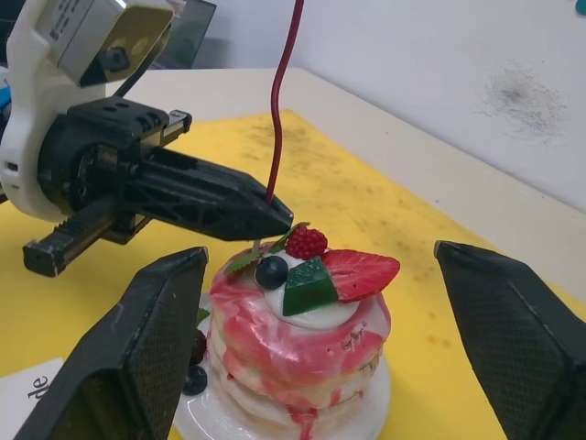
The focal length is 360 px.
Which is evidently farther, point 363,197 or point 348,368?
point 363,197

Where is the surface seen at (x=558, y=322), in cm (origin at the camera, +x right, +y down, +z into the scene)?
(4.7, 1.8, 6.2)

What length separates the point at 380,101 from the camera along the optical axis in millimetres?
720

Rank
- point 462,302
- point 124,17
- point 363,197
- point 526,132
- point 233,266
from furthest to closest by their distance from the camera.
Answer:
1. point 526,132
2. point 363,197
3. point 233,266
4. point 124,17
5. point 462,302

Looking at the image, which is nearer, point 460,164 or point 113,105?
point 113,105

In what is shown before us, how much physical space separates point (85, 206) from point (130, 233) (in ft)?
0.07

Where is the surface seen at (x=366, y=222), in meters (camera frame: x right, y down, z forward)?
(0.073, 0.003, 0.351)

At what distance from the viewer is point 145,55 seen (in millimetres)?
150

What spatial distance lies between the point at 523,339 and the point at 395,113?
0.69 metres

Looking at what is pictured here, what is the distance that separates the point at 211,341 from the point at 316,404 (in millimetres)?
55

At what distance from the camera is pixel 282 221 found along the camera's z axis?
0.525ft

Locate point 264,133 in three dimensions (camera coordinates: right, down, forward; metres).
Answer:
(-0.037, -0.112, 0.470)

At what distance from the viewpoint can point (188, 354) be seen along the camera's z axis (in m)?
0.09

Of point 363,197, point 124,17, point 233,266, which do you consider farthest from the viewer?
point 363,197

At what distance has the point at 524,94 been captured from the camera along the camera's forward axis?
21.13 inches

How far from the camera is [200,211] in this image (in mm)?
153

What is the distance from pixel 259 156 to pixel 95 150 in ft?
0.90

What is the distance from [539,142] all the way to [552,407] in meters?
0.59

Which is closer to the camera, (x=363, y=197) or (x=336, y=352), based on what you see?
(x=336, y=352)

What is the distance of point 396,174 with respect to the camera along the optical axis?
1.570ft

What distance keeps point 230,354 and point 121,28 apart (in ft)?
0.44

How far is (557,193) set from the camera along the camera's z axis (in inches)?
20.79

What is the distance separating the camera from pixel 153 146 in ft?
0.54
